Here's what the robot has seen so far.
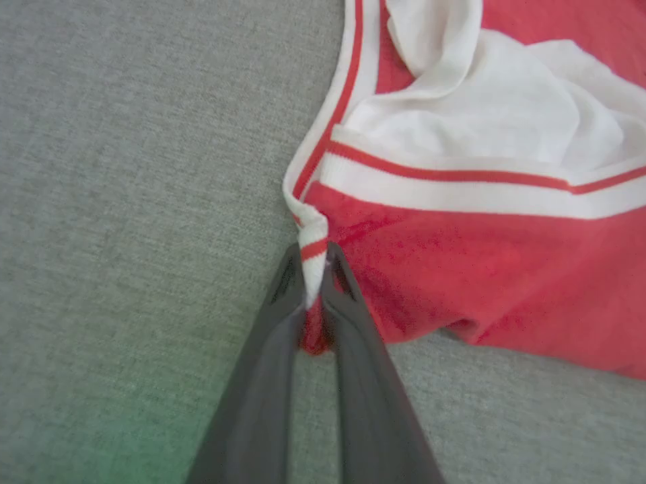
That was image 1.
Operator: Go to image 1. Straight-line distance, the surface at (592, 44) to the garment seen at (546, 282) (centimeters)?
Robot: 14.2
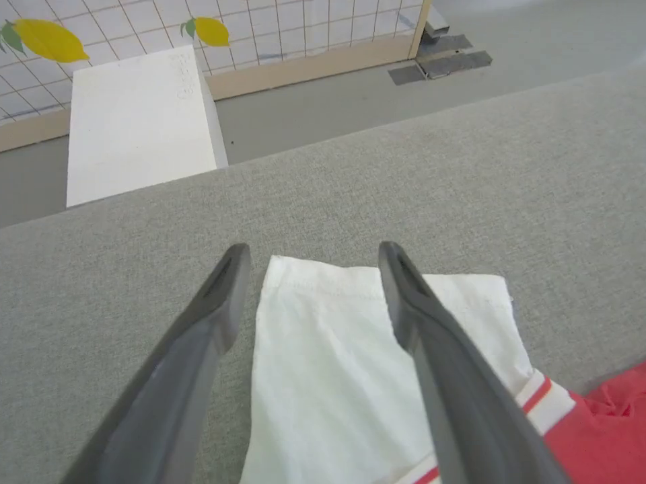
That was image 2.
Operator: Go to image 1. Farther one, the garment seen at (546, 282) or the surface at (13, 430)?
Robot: garment seen at (546, 282)
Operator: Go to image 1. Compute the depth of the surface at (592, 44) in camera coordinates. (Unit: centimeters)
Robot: 16.7
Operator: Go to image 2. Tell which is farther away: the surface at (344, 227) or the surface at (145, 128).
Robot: surface at (145, 128)
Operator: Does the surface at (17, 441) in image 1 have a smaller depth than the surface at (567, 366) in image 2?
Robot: Yes.
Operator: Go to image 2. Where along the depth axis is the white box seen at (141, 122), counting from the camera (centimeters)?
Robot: 50.3
